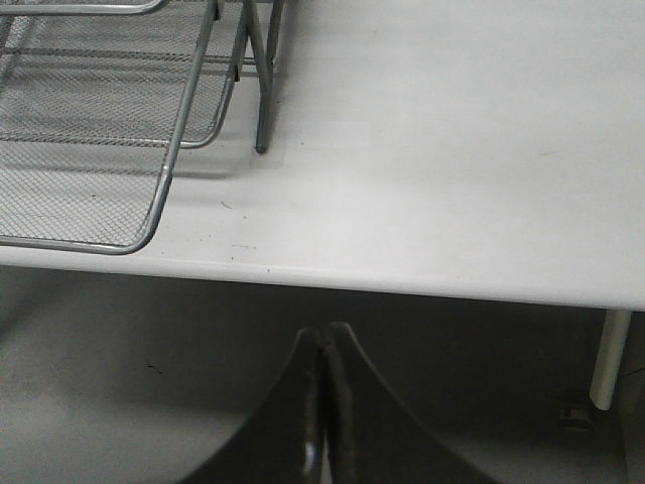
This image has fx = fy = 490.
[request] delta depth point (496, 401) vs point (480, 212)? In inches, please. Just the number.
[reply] 23.8
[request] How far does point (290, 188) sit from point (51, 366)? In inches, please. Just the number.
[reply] 39.2
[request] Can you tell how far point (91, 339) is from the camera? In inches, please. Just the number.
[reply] 45.9
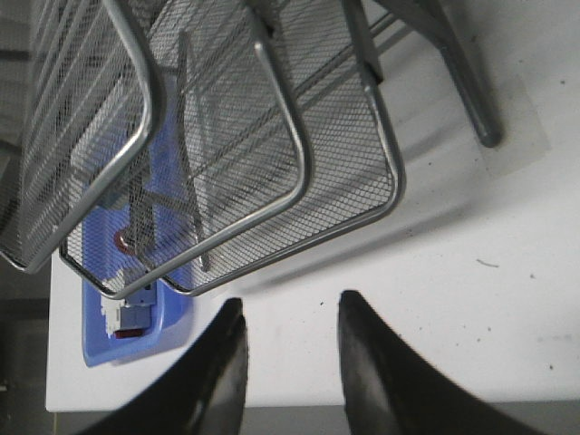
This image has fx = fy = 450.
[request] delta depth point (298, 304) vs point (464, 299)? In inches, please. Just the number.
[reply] 3.8
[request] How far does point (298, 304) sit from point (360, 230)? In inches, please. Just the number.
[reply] 3.1
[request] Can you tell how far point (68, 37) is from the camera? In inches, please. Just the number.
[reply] 10.3
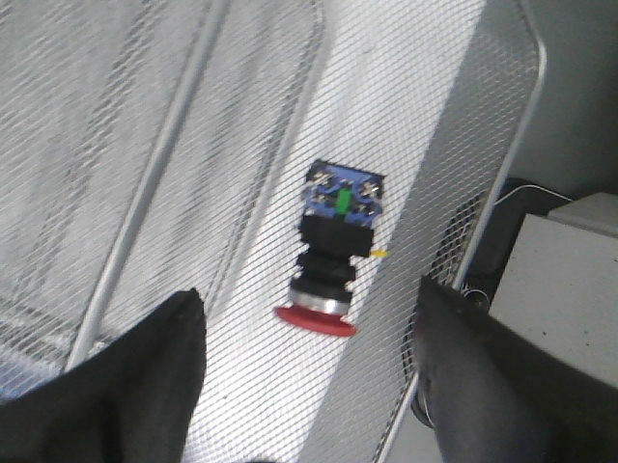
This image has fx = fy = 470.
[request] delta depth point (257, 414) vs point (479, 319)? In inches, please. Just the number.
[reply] 9.2
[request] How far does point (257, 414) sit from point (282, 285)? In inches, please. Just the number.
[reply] 3.5
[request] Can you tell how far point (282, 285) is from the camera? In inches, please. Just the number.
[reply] 12.9
